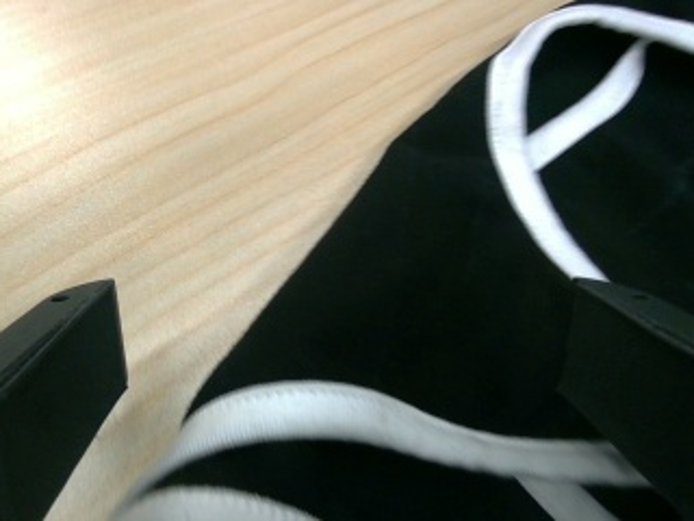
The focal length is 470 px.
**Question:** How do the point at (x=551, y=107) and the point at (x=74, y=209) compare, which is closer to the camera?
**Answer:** The point at (x=74, y=209)

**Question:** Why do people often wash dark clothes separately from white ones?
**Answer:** Dye from dark clothes can run in the wash and stain the white ones.

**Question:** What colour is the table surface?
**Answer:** Light tan, like pale wood

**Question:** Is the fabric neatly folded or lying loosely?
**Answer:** It is lying loosely on the surface.

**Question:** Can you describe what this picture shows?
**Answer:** A black fabric item with white trim or straps lies on a light wood-grain surface, with two dark gripper fingers at the sides of the view.

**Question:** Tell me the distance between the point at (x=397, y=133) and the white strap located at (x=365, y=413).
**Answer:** 96 mm

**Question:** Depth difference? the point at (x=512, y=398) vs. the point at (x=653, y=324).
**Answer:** 25 mm

